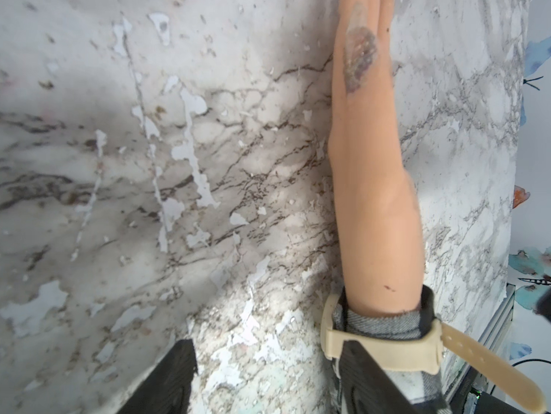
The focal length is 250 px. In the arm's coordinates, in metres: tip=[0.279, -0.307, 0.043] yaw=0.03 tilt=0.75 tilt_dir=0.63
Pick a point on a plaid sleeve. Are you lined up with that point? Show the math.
Plaid sleeve: pixel (409, 326)
Going straight down, the gripper lands at: (228, 319)
Gap right in the image ≈ 0.076 m
Gap up in the image ≈ -0.007 m
Image right, in the arm's axes = (cos(yaw), sin(yaw)) = (cos(0.03), sin(0.03)) = (1.000, 0.030)
Image up, in the arm's axes = (-sin(yaw), cos(yaw)) = (-0.030, 1.000)
Move = gap right × image right + gap up × image up = 0.076 × (1.000, 0.030) + (-0.007) × (-0.030, 1.000) = (0.076, -0.005) m
New position = tip + move = (0.279, -0.307) + (0.076, -0.005) = (0.355, -0.312) m
Distance to move = √(0.076² + (-0.005)²) = 0.076 m
Lined up (within 0.02 m)? 0.076 ≥ 0.02, so no
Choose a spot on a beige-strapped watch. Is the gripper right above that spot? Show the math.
Beige-strapped watch: pixel (396, 355)
Going straight down, the gripper lands at: (228, 319)
Gap right in the image ≈ 0.068 m
Gap up in the image ≈ -0.020 m
Image right, in the arm's axes = (cos(yaw), sin(yaw)) = (cos(0.03), sin(0.03)) = (1.000, 0.030)
Image up, in the arm's axes = (-sin(yaw), cos(yaw)) = (-0.030, 1.000)
Move = gap right × image right + gap up × image up = 0.068 × (1.000, 0.030) + (-0.020) × (-0.030, 1.000) = (0.069, -0.018) m
New position = tip + move = (0.279, -0.307) + (0.069, -0.018) = (0.348, -0.325) m
Distance to move = √(0.069² + (-0.018)²) = 0.071 m
Lined up (within 0.02 m)? 0.071 ≥ 0.02, so no
